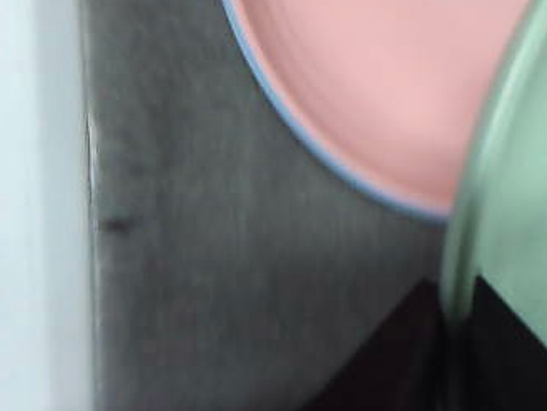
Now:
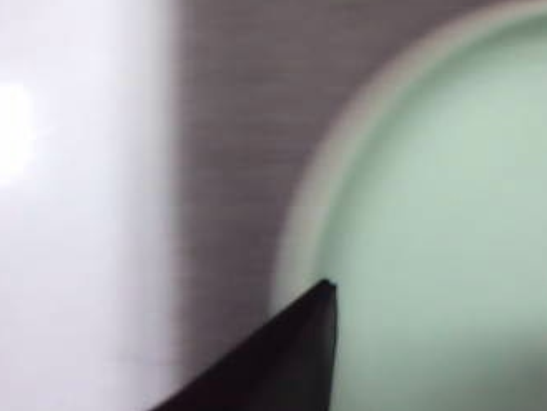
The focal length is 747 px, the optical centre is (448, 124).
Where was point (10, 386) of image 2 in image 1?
out of view
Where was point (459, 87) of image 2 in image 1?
out of view
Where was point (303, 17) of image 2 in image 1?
out of view
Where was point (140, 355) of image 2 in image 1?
out of view
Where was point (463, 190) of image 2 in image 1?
out of view
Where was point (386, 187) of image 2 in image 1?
out of view
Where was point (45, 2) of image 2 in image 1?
out of view
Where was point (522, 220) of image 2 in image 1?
out of view
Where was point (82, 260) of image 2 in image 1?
out of view
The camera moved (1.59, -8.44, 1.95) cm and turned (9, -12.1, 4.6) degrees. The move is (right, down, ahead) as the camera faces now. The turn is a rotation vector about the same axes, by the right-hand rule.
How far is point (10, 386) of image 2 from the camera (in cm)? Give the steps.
Match in image 1: out of view, so can't triangulate
Depth by eye ≈ 22.2 cm
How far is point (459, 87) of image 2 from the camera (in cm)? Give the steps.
Match in image 1: out of view, so can't triangulate
Depth by eye ≈ 27.1 cm
